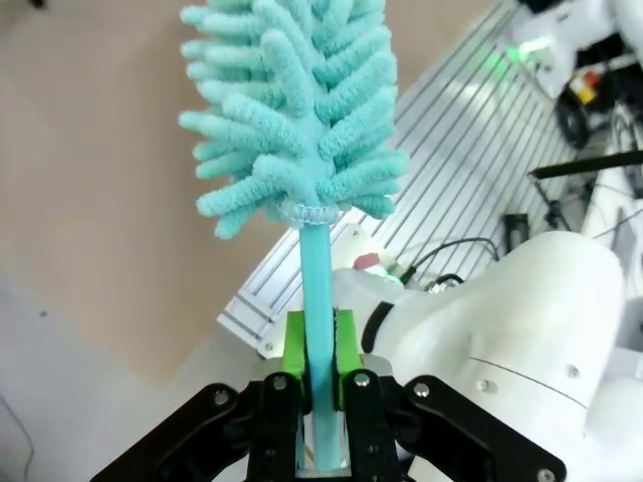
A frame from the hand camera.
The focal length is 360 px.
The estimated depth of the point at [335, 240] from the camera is 21.8 in.
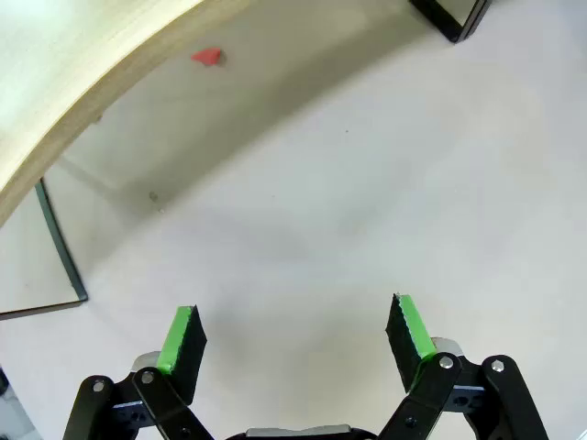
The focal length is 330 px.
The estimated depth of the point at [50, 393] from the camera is 10.0 in.
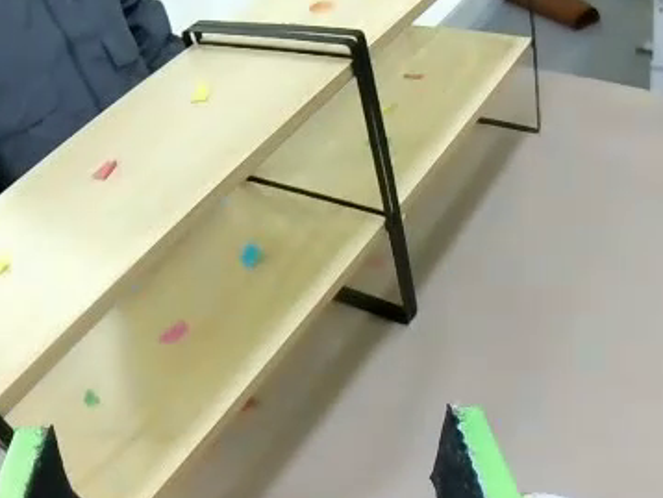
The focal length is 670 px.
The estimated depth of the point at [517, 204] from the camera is 35.1 in.
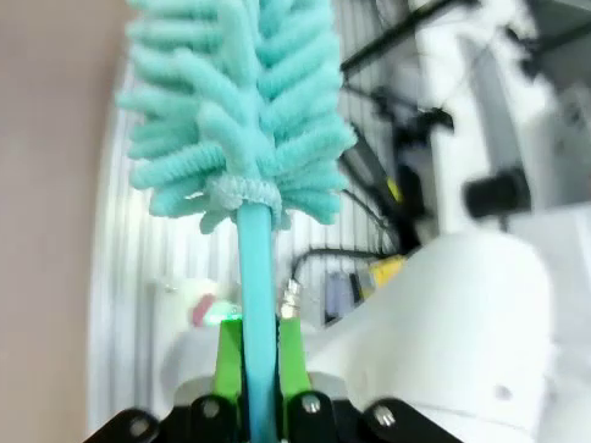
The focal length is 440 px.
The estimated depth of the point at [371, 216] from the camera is 28.6 in.
